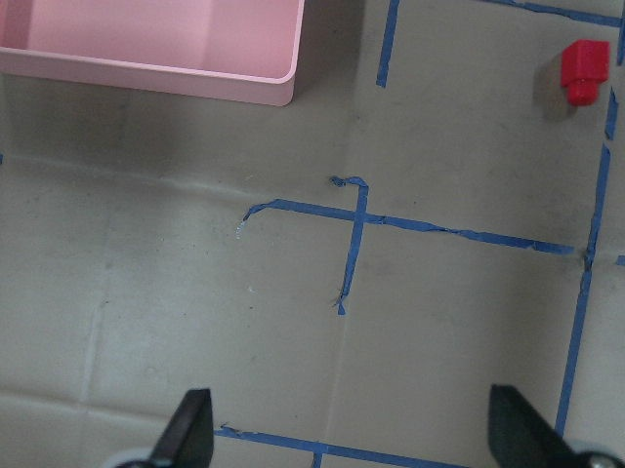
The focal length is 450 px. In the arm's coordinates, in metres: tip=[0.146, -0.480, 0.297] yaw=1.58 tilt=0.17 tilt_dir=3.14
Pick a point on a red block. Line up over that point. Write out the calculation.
Red block: pixel (584, 58)
Spot straight below the gripper: (327, 308)
Gap right in the image ≈ 0.248 m
Gap up in the image ≈ 0.235 m
Image right, in the arm's axes = (cos(yaw), sin(yaw)) = (cos(1.58), sin(1.58)) = (-0.009, 1.000)
Image up, in the arm's axes = (-sin(yaw), cos(yaw)) = (-1.000, -0.009)
Move = gap right * image right + gap up * image up = 0.248 * (-0.009, 1.000) + 0.235 * (-1.000, -0.009) = (-0.237, 0.246) m
Goal = tip + move = (0.146, -0.480) + (-0.237, 0.246) = (-0.091, -0.234) m
Length of the move = sqrt((-0.237)^2 + 0.246^2) = 0.342 m
Lined up to begin with (within 0.02 m)? 0.342 >= 0.02, so no
